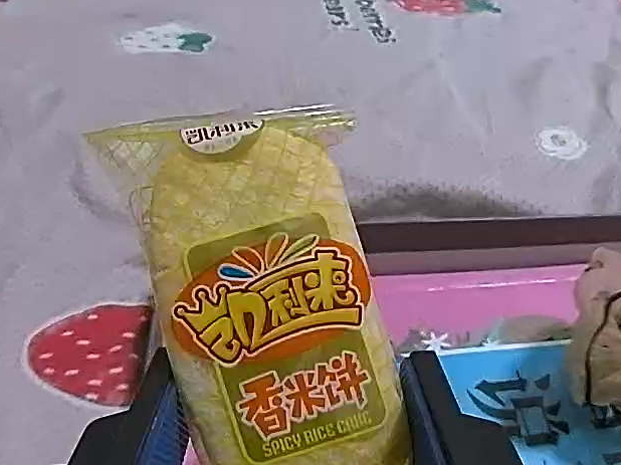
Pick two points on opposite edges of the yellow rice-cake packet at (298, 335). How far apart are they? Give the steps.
Physical span ≈ 3.7 cm
Edges: (171, 361), (379, 319)
Apparent span = √((379 - 171)² + (361 - 319)²) = 212 px
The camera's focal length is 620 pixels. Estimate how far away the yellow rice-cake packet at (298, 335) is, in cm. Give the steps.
Distance from the camera = focal length · physical span / apparent span = 620 · 3.7 / 212 = 10.8 cm
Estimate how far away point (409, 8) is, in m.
0.560
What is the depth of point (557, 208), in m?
0.329
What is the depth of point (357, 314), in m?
0.109
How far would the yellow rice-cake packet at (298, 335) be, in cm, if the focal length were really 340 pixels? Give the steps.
Distance from the camera = focal length · physical span / apparent span = 340 · 3.7 / 212 = 5.9 cm
